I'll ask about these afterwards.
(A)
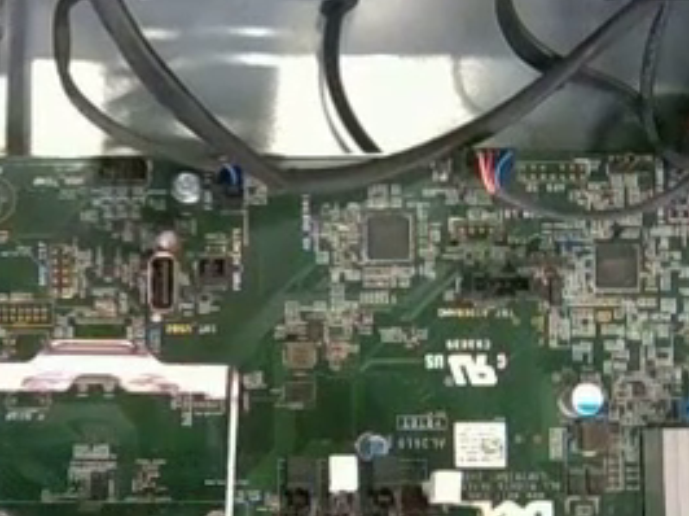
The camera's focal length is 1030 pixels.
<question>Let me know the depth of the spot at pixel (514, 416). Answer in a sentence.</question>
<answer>The camera is 26.9 centimeters from the spot at pixel (514, 416).</answer>
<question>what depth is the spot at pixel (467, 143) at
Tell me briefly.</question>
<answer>About 27.2 centimeters.</answer>
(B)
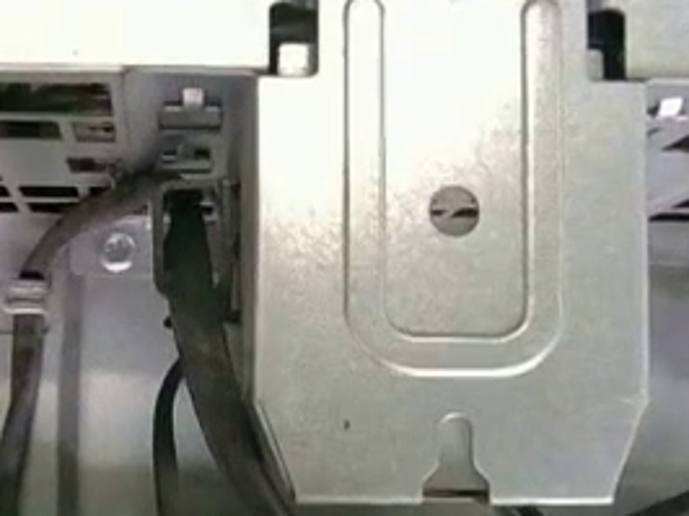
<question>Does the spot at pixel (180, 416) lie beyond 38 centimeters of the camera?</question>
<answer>No</answer>
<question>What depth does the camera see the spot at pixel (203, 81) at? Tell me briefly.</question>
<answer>Around 13.5 centimeters.</answer>
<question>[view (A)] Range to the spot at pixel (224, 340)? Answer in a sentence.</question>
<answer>I'd estimate 26.1 centimeters.</answer>
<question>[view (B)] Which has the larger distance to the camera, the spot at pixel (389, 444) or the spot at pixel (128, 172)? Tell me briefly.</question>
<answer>the spot at pixel (128, 172)</answer>
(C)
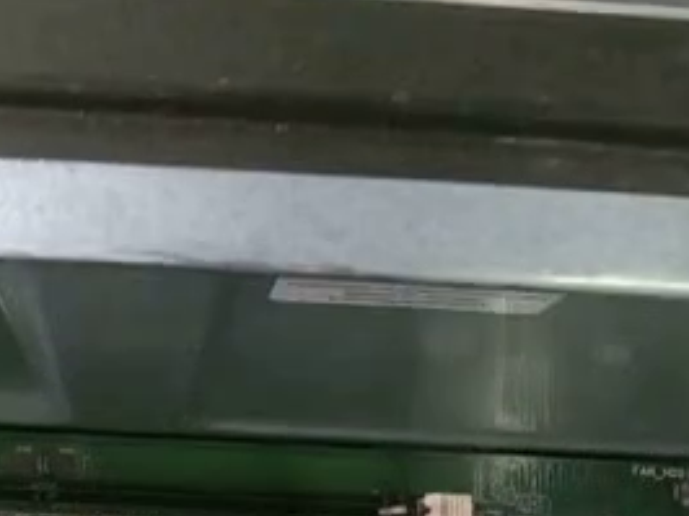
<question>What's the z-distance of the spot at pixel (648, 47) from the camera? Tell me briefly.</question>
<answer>Estimated at 7.3 centimeters.</answer>
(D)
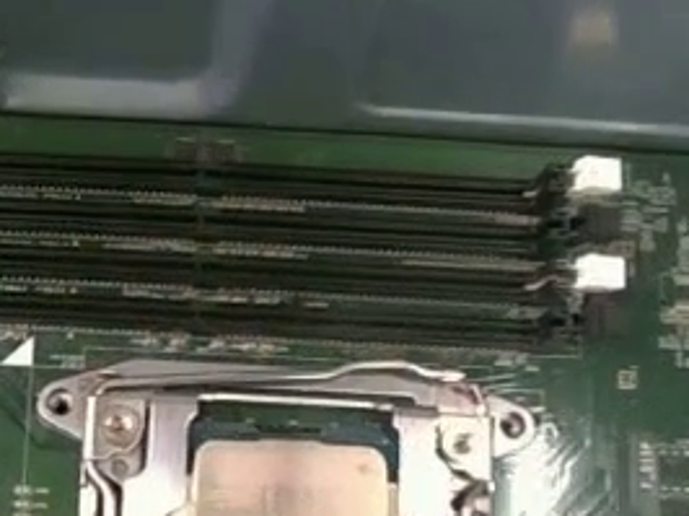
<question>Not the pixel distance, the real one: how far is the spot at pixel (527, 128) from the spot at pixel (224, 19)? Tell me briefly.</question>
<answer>roughly 7.5 centimeters</answer>
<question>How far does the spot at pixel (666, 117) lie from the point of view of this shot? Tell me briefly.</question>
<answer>Estimated at 23.7 centimeters.</answer>
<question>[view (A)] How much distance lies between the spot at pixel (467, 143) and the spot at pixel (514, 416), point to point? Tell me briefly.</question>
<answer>About 6.9 centimeters apart.</answer>
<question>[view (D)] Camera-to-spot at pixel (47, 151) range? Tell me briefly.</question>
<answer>Depth: 21.8 centimeters.</answer>
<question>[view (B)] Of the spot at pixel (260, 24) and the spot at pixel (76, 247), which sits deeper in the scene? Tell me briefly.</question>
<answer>Looks like the spot at pixel (76, 247).</answer>
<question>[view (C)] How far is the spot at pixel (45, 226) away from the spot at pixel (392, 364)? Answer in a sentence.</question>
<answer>They're about 9.0 centimeters apart.</answer>
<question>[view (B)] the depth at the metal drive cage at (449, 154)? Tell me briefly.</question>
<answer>About 13.2 centimeters from the camera.</answer>
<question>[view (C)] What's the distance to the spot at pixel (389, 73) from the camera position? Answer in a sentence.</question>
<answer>The spot at pixel (389, 73) sits about 6.9 centimeters away.</answer>
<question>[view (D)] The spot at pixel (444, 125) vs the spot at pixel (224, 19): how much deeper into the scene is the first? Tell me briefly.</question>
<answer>Looks like 3.8 centimeters.</answer>
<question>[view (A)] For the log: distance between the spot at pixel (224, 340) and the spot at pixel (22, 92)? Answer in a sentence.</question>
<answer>That's roughly 9.1 centimeters.</answer>
